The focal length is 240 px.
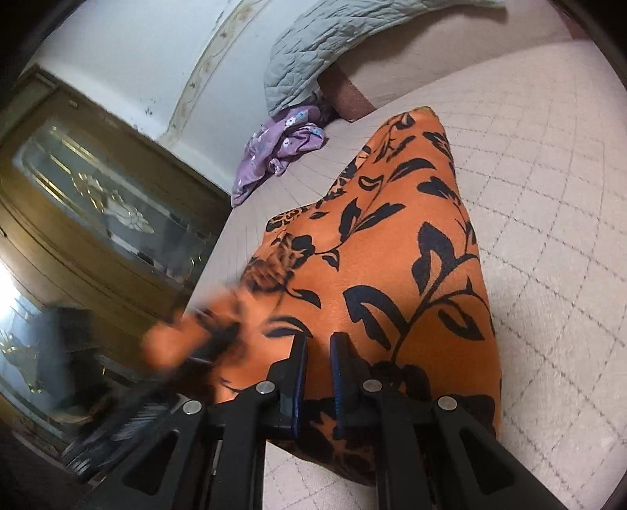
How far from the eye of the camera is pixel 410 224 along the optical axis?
11.2cm

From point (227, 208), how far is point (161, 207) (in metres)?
0.362

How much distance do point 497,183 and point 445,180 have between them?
0.071 meters

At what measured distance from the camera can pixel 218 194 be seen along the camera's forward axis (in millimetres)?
1164

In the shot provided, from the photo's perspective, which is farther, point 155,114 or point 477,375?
point 155,114

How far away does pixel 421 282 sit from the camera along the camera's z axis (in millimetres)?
99

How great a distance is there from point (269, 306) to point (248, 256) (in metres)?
0.300

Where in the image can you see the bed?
(548, 196)

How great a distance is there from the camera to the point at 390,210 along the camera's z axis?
124mm

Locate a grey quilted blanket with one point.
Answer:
[314,50]

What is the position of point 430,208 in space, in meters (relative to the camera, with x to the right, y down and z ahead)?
(0.058, -0.034, 0.111)

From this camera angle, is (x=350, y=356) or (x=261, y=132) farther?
(x=261, y=132)

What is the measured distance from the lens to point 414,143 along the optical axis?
14.4 cm

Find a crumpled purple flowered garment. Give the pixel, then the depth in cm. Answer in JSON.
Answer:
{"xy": [274, 149], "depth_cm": 52.9}

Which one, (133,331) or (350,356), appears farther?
(133,331)

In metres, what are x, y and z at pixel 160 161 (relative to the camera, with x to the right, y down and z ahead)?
(-0.812, -0.594, 0.955)

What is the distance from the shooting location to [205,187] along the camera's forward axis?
3.683 ft

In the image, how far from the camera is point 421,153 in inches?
5.29

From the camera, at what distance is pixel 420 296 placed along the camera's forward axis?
9.7cm

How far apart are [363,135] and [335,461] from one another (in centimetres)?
45.5
